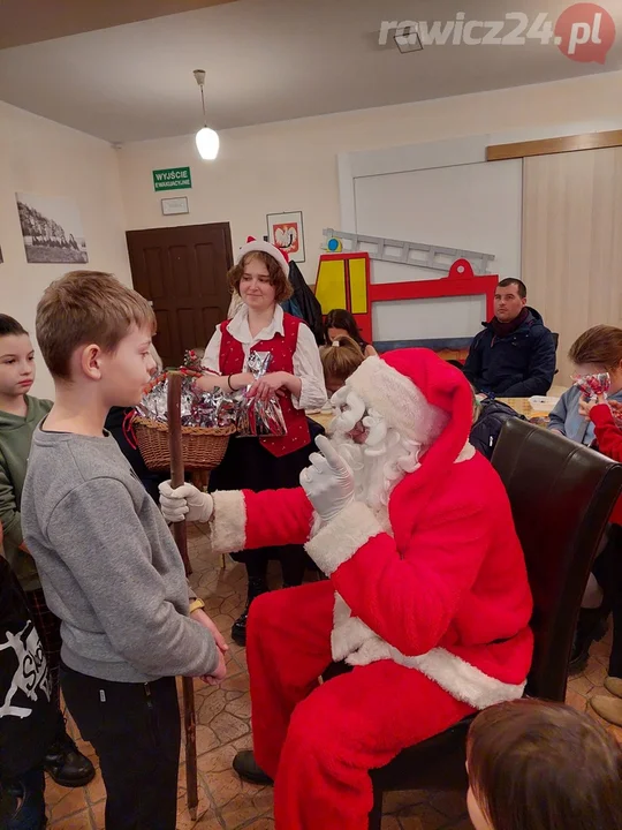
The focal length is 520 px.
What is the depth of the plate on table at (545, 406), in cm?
280.7
